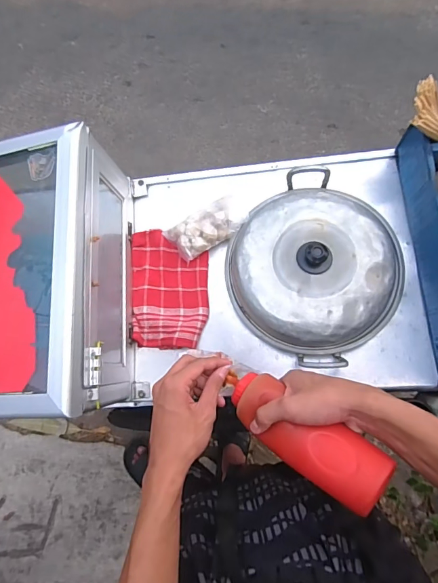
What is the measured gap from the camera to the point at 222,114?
1632 mm

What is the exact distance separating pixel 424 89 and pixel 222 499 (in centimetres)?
63.0

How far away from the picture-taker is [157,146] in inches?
62.86

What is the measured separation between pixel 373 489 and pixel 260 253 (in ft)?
1.155

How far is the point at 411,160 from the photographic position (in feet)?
1.995

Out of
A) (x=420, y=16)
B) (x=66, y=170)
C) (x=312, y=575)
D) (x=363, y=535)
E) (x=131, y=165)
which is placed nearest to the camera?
(x=312, y=575)

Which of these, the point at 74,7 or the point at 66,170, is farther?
the point at 74,7

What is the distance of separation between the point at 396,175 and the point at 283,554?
0.590 meters

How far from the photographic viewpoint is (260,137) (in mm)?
1631

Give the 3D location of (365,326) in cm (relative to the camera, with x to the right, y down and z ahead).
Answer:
(21.9, 5.2, 58.9)

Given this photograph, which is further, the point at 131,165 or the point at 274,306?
the point at 131,165

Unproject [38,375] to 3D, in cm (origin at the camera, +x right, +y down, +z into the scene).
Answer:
(-22.1, 10.3, 46.8)

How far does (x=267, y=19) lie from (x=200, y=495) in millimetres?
1964

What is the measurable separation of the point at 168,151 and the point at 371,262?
1.230 metres

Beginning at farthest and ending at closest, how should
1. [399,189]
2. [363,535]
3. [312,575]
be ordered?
[399,189]
[363,535]
[312,575]

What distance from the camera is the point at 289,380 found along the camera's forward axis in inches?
18.74

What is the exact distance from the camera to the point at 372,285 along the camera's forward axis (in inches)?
23.02

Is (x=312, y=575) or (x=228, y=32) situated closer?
(x=312, y=575)

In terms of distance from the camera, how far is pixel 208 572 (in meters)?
0.448

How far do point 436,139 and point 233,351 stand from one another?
1.445 ft

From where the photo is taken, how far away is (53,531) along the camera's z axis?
1.302m

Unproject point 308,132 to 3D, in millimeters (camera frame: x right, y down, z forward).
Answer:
(386, -687, 1665)

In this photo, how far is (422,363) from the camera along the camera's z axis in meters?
0.605
